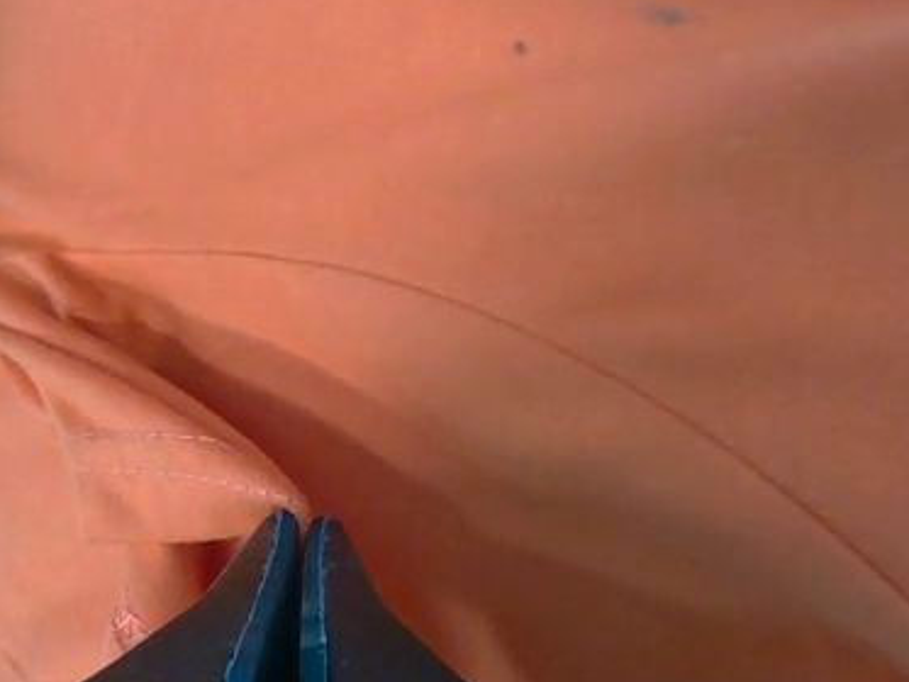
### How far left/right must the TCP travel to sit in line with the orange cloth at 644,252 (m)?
Estimate: 0.045 m right.

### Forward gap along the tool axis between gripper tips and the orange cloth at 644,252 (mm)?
15 mm.

